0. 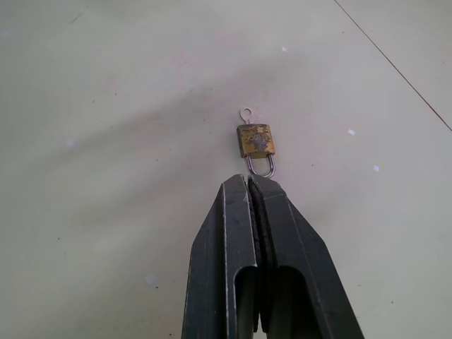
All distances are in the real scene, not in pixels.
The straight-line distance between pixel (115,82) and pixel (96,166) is 6.2 centimeters.
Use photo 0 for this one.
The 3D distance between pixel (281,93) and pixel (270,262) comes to 16.1 centimeters.
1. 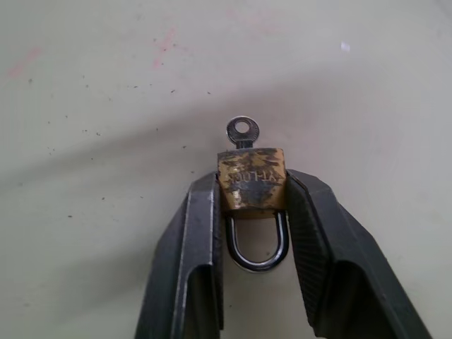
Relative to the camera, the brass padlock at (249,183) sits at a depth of 9.1 centimeters.
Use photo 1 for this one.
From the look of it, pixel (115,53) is 13.0 centimeters from the camera.
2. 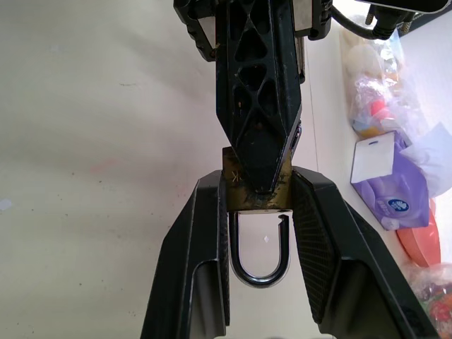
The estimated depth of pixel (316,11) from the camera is 10.8 centimeters.
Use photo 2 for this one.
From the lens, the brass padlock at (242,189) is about 9.1 centimeters away.
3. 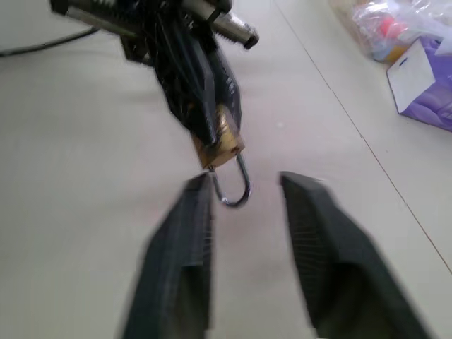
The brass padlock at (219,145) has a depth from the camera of 11.9 centimeters.
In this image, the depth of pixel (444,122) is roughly 32.2 centimeters.
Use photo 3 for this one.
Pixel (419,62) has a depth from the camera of 33.2 centimeters.
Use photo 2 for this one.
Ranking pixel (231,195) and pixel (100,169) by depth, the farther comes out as pixel (100,169).
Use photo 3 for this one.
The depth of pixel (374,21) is 37.8 centimeters.
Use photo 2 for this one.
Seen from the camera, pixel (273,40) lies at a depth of 9.3 centimeters.
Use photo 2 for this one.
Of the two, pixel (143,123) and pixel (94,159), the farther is pixel (143,123).
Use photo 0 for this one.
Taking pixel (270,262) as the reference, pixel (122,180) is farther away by 9.3 centimeters.
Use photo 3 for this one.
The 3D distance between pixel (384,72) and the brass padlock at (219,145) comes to 38.7 centimeters.
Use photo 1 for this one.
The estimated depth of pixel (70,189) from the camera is 10.6 centimeters.
